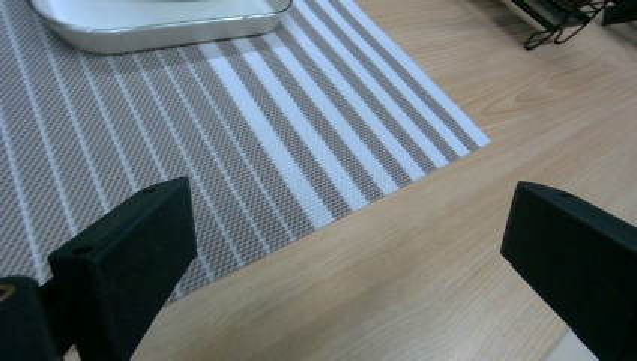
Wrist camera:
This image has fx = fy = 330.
> Range to the spot at 150,265 in cm?
7.0 centimeters.
> What depth would a depth sensor at the camera report for the spot at 346,15 in cm?
27.3 centimeters.
> Depth-wise, the spot at 2,194 or the spot at 544,245: which comes first?
The spot at 544,245.
> Camera-to-spot at 38,226 range in cm?
12.6 centimeters.
> How much distance separates the camera from the spot at 331,172 in cm?
17.6 centimeters.
> If I'm looking through this camera, how far away is the spot at 266,23 in cm?
21.9 centimeters.
